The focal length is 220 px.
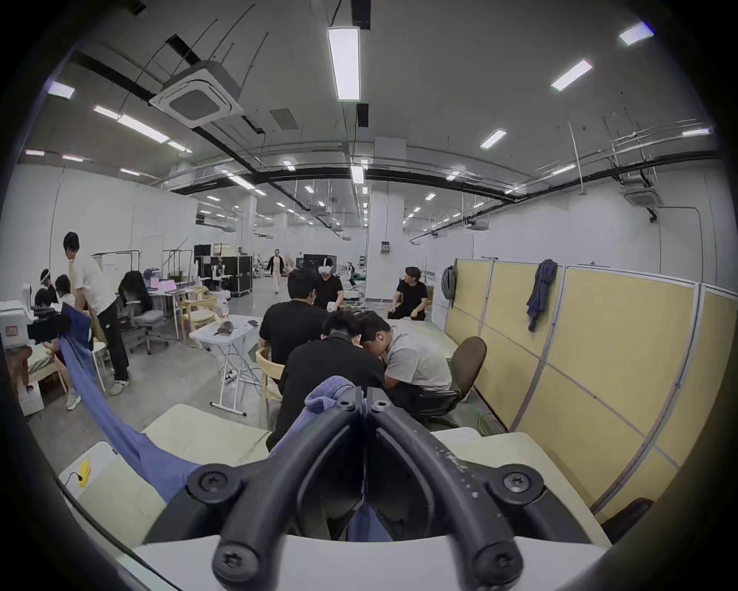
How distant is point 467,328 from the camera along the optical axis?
2.449 metres

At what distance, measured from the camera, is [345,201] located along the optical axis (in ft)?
23.782

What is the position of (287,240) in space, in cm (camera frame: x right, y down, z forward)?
(-312.4, -213.7, 778.7)

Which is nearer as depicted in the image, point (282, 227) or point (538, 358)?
point (538, 358)

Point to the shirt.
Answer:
(325,395)

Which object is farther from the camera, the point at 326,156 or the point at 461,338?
the point at 326,156

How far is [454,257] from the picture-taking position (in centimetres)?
309.8

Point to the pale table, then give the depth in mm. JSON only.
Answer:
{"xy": [207, 432], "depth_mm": 722}

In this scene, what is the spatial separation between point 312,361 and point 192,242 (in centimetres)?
663.3

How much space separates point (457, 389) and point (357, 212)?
6990 millimetres

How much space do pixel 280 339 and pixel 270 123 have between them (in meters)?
6.648

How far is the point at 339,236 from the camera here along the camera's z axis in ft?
24.991

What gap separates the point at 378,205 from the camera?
608.7cm

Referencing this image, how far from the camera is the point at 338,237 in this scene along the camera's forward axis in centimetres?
778.3

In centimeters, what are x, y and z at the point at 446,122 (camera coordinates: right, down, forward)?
(206.4, -466.0, 440.4)

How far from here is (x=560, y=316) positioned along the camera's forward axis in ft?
3.532

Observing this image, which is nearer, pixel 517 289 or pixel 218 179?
pixel 517 289

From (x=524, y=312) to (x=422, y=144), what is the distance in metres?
6.628

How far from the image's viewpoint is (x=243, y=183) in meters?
4.933
